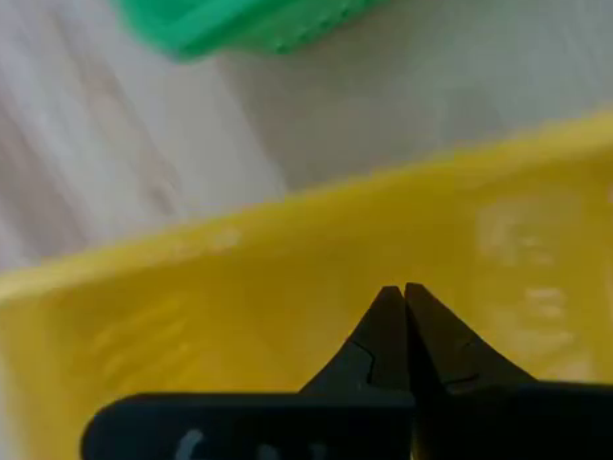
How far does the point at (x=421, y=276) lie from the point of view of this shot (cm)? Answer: 17.7
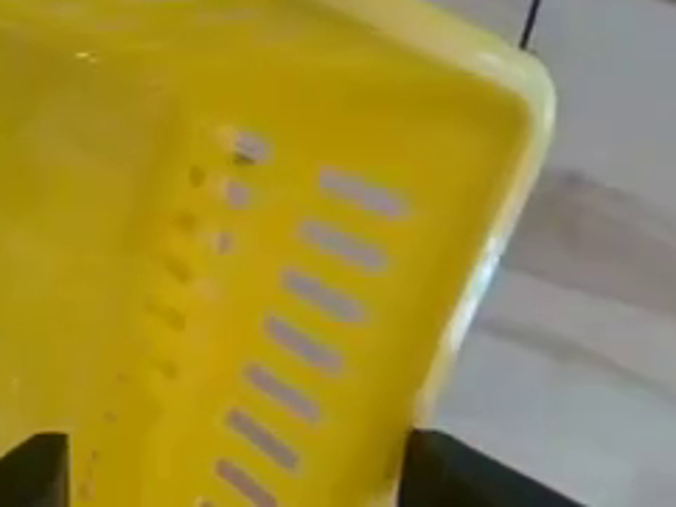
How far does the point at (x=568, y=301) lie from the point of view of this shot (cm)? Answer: 25.6
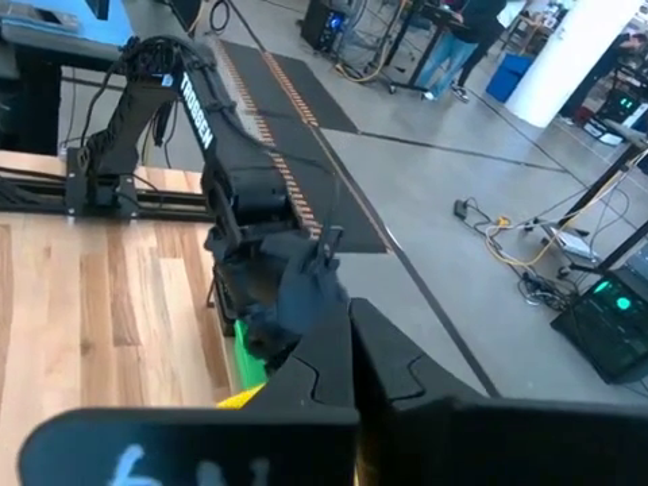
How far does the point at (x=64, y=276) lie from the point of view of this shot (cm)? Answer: 67.8
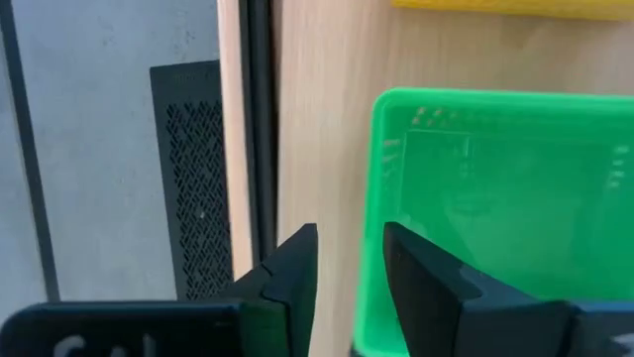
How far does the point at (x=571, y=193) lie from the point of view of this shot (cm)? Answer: 16.8
